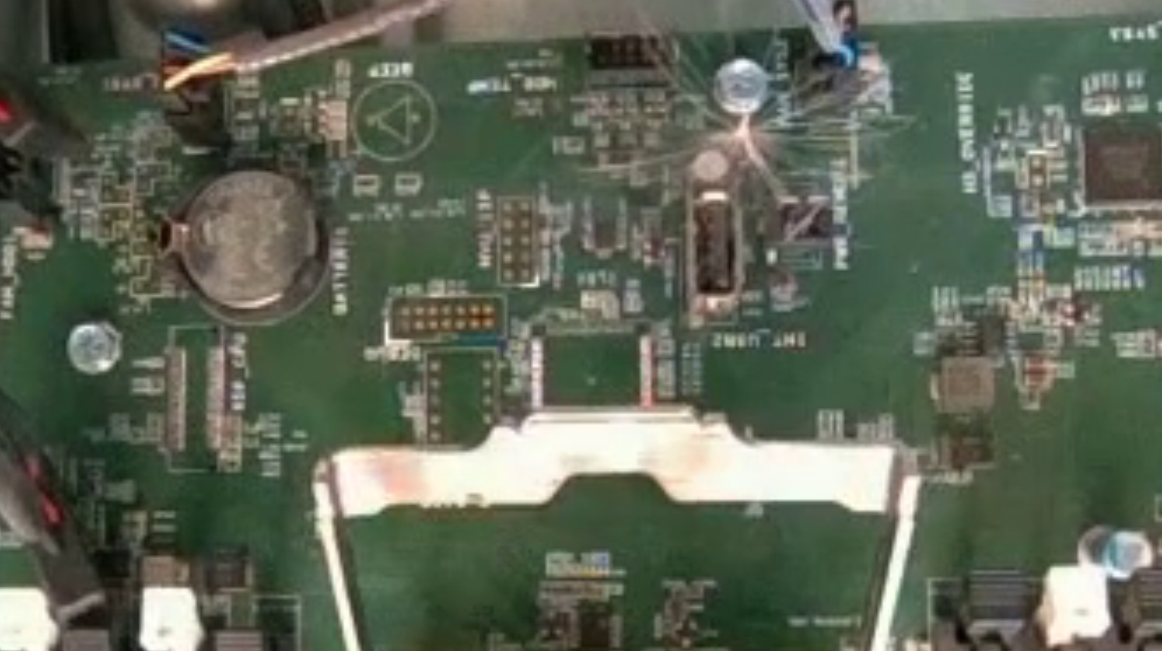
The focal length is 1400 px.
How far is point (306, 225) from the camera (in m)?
0.197
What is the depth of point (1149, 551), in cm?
18.5
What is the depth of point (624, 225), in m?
0.198
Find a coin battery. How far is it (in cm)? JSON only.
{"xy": [257, 239], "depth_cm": 19.8}
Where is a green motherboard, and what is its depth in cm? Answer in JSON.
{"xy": [1142, 327], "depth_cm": 18.9}
